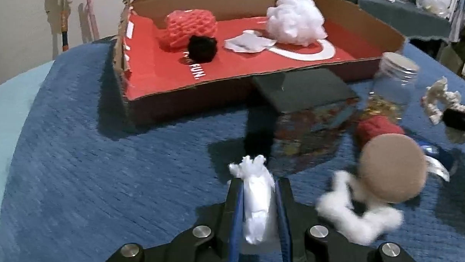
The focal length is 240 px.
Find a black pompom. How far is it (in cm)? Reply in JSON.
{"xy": [202, 48], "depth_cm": 27.1}
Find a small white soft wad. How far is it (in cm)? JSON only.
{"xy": [257, 203], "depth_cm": 11.3}
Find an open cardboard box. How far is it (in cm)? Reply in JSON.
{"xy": [360, 15], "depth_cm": 33.6}
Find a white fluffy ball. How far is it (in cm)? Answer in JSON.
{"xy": [295, 19], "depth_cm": 31.7}
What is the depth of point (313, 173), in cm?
18.1
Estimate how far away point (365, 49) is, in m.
0.341
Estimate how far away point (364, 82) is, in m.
0.294
